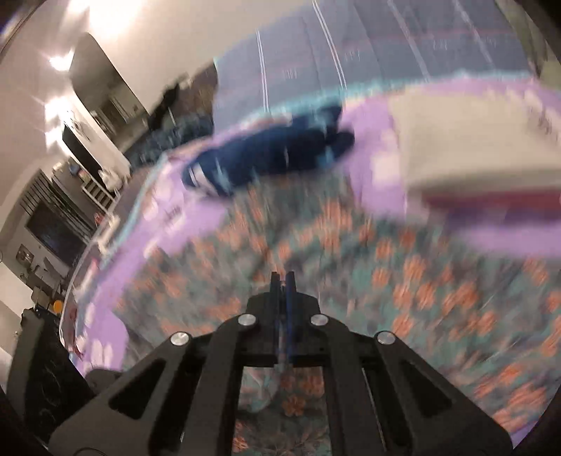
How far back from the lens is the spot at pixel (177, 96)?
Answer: 1053 mm.
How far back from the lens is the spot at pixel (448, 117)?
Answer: 171 mm.
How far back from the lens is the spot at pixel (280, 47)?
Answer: 682 mm.
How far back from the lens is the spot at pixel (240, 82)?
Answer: 799 mm.
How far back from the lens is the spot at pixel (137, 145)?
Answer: 2502 mm.
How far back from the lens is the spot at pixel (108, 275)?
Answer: 495 mm.
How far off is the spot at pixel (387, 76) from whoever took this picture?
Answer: 541 mm.
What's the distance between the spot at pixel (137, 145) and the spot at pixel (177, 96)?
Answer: 2080 mm.
